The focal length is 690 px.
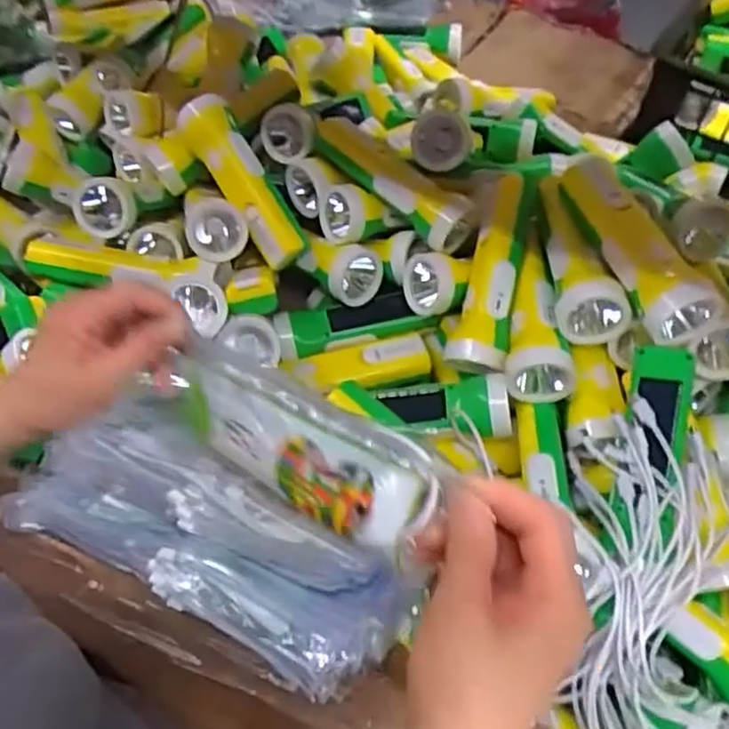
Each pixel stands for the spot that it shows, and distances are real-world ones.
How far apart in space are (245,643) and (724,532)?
322 millimetres

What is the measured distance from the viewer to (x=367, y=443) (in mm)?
326

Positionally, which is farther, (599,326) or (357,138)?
(357,138)

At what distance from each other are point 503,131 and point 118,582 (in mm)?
573

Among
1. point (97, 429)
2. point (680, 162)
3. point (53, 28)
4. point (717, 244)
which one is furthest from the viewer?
point (53, 28)

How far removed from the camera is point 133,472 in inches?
17.90

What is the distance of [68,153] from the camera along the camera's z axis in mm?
779

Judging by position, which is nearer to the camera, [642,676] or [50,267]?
[642,676]

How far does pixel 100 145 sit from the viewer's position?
0.77m

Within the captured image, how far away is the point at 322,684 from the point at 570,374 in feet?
0.91

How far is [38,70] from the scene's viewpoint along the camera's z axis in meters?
0.81

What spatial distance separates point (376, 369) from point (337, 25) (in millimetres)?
586

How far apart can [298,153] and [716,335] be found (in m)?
0.40

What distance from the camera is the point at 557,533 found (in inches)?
11.17

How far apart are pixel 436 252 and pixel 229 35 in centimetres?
33.3

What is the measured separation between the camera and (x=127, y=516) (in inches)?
17.56

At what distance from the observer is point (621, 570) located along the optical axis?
0.43 meters

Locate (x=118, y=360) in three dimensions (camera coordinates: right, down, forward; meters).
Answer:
(-0.142, -0.002, 0.398)

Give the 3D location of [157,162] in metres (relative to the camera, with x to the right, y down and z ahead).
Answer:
(-0.197, -0.193, 0.658)

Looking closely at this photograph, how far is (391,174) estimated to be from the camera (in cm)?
59.5

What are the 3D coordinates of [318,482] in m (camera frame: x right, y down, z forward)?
(-0.022, 0.058, 0.338)

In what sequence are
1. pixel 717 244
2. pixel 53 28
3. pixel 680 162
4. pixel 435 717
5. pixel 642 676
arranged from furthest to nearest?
pixel 53 28 → pixel 680 162 → pixel 717 244 → pixel 642 676 → pixel 435 717

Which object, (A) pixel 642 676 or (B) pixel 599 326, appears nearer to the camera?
(A) pixel 642 676
